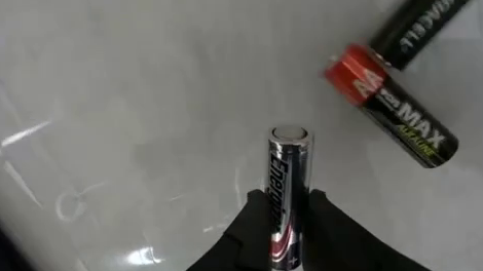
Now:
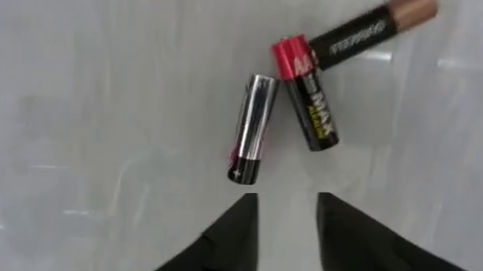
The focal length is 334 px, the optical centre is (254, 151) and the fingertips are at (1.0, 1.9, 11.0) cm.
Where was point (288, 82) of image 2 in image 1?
[361, 107]
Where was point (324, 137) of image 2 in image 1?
[434, 150]
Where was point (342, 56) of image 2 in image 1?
[422, 42]
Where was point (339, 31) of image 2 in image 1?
[403, 15]
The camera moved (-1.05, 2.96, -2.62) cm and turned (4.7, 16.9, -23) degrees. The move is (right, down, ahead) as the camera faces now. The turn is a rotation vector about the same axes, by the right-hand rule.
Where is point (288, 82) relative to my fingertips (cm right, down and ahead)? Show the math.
In image 1: (361, 107)
Lens distortion: small
Without the rotation = (361, 107) rotated by (-4.7, -16.9, 23) degrees = (264, 159)
Shift in y = 159 - 82 = 77 px
Pixels from centre = 159 - 151 = 8 px
Depth = (focal length · move down - pixels from centre · move ahead) / shift = (334 · 2.96 - 8 · (-2.62)) / 77 = (988.64 - (-20.96)) / 77 = 1009.6 / 77 = 13.1 cm
Right of the camera = (x - centre x) · depth / focal length = (288 - 254) · 13.1 / 334 = 1.3 cm
Down from the camera = (y - centre y) · depth / focal length = (82 - 151) · 13.1 / 334 = -2.7 cm
Offset = (right, down, depth) - fingertips = (1.3, -2.7, 13.1) - (1.0, 1.9, 11.0) = (0.3, -4.6, 2.1) cm
Would the fingertips close on that exact spot? no
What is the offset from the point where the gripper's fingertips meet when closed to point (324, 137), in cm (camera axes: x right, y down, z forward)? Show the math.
In image 1: (434, 150)
Lens distortion: small
Without the rotation = (434, 150) rotated by (-4.7, -16.9, 23) degrees = (307, 221)
Shift in y = 221 - 137 = 84 px
Pixels from centre = 221 - 151 = 70 px
Depth = (focal length · move down - pixels from centre · move ahead) / shift = (334 · 2.96 - 70 · (-2.62)) / 84 = (988.64 - (-183.4)) / 84 = 1172.04 / 84 = 14.0 cm
Right of the camera = (x - centre x) · depth / focal length = (324 - 254) · 14.0 / 334 = 2.9 cm
Down from the camera = (y - centre y) · depth / focal length = (137 - 151) · 14.0 / 334 = -0.6 cm
Offset = (right, down, depth) - fingertips = (2.9, -0.6, 14.0) - (1.0, 1.9, 11.0) = (1.9, -2.5, 3.0) cm
Would the fingertips close on that exact spot? no
